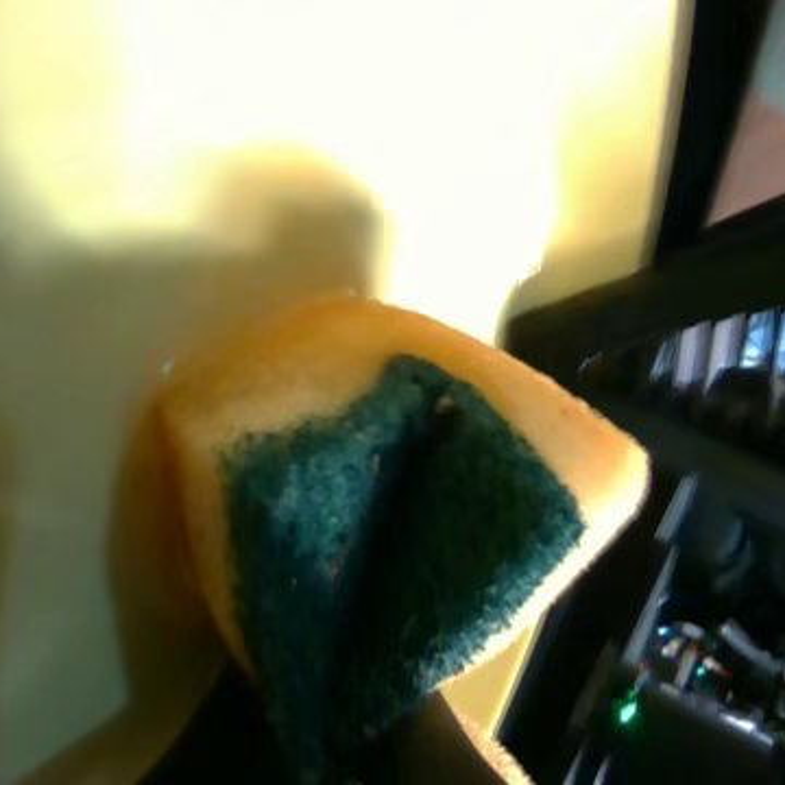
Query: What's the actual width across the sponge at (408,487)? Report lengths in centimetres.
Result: 4.4
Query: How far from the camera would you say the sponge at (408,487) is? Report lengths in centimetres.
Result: 7.5
